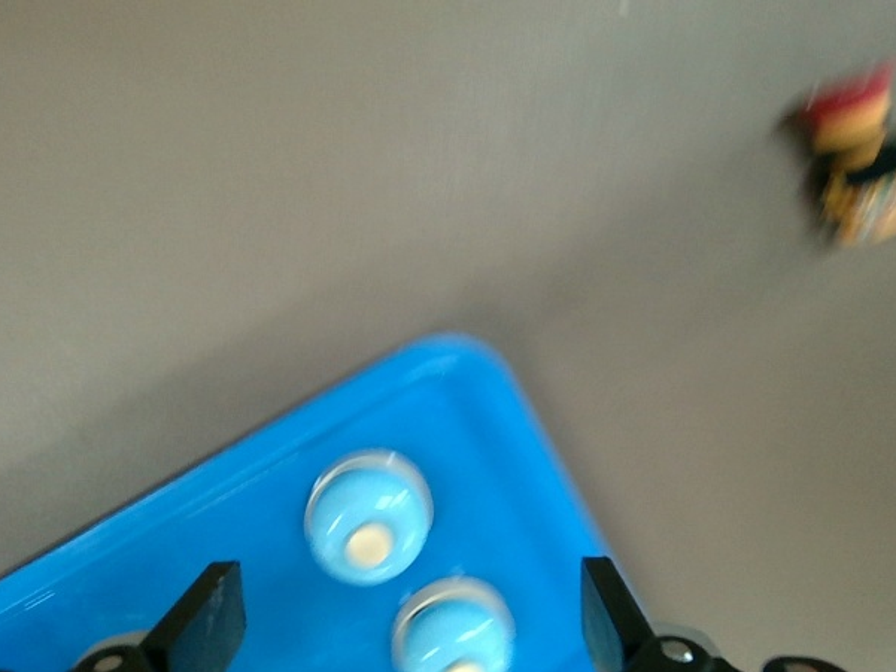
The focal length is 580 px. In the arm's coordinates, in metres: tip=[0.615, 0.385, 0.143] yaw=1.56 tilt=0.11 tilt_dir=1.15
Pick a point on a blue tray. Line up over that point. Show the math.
Blue tray: at (440, 403)
Where the gripper would land: (399, 430)
Gap right in the image ≈ 0.022 m
Gap up in the image ≈ 0.014 m
Image right, in the arm's axes = (cos(yaw), sin(yaw)) = (cos(1.56), sin(1.56)) = (0.011, 1.000)
Image up, in the arm's axes = (-sin(yaw), cos(yaw)) = (-1.000, 0.011)
Move = gap right × image right + gap up × image up = 0.022 × (0.011, 1.000) + 0.014 × (-1.000, 0.011) = (-0.014, 0.022) m
Goal = tip + move = (0.615, 0.385) + (-0.014, 0.022) = (0.601, 0.407) m
Length of the move = √((-0.014)² + 0.022²) = 0.026 m
Lined up before the move (within 0.02 m)? 0.026 ≥ 0.02, so no
